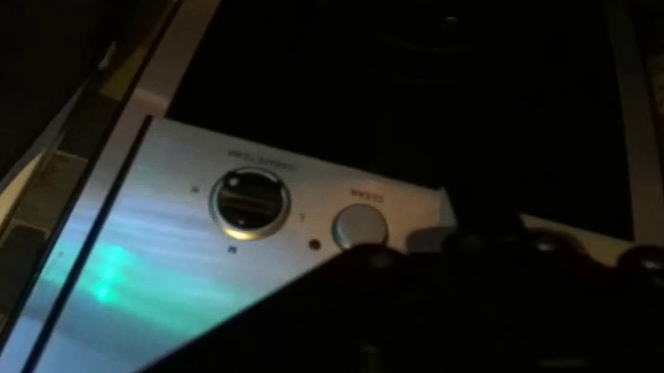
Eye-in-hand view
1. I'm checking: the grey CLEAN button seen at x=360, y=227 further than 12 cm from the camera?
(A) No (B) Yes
B
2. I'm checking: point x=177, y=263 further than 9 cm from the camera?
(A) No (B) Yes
B
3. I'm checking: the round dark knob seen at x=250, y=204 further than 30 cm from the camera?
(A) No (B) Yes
A
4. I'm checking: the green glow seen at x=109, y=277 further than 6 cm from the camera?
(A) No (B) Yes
B
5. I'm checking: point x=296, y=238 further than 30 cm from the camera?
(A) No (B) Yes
A
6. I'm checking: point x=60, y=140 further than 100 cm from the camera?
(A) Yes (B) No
B
